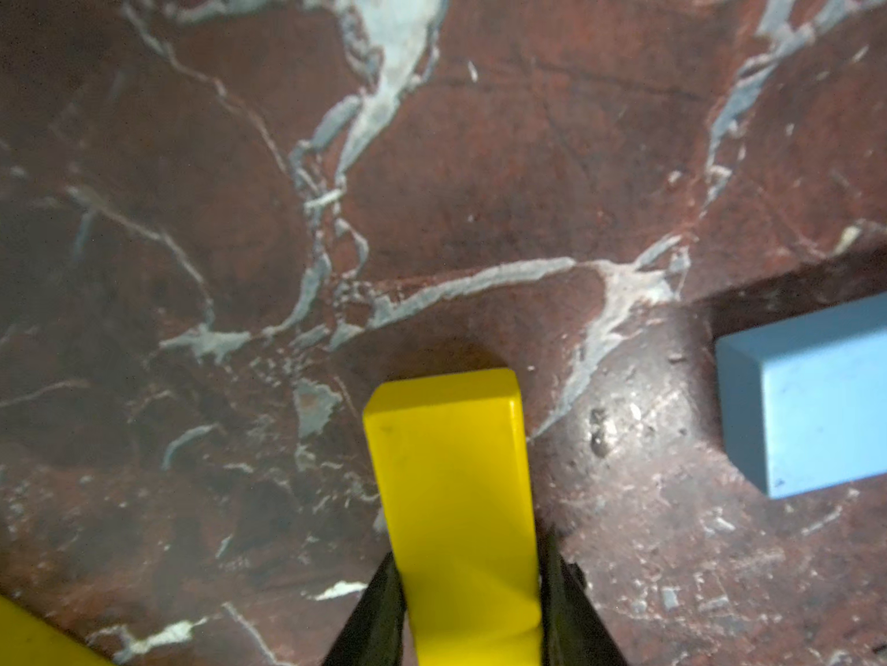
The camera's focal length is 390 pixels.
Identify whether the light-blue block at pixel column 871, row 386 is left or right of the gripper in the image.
Right.

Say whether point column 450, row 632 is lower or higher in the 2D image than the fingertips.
Lower.

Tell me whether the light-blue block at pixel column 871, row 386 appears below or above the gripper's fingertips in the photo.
Above.

